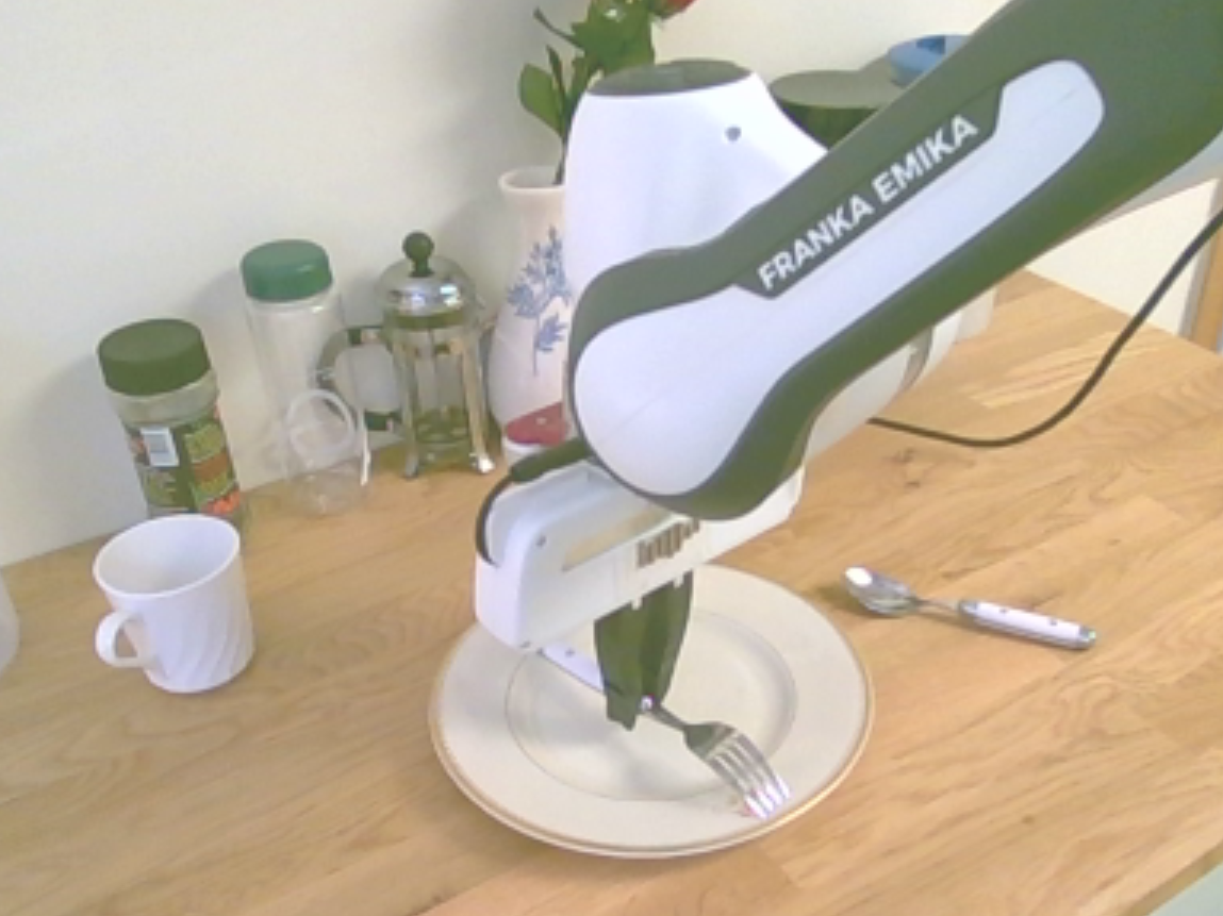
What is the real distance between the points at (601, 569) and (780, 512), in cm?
12.8
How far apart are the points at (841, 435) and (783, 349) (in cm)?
7.7
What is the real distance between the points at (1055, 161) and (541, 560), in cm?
30.3
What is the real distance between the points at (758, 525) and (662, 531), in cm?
7.5
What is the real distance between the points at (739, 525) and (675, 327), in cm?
26.2
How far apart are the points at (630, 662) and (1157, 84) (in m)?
0.416
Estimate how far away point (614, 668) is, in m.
0.693
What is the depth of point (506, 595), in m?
0.578
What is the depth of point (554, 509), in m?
0.567
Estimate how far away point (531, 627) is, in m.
0.591
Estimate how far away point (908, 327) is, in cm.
37.9
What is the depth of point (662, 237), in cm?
51.1
